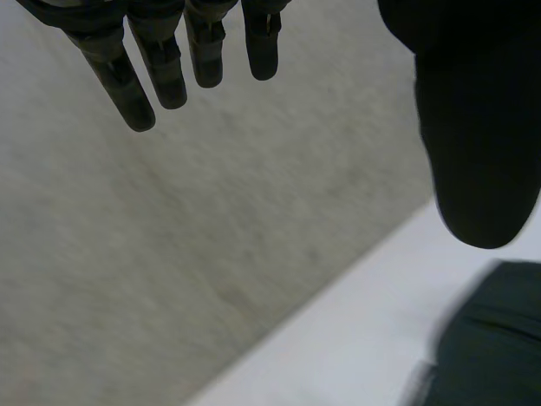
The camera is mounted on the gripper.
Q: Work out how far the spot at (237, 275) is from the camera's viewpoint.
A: 62.6 centimetres.
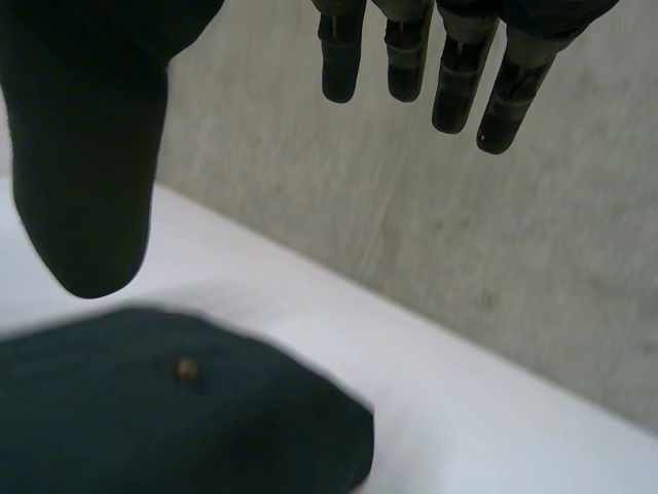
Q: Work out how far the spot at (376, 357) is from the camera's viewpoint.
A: 51.5 centimetres.
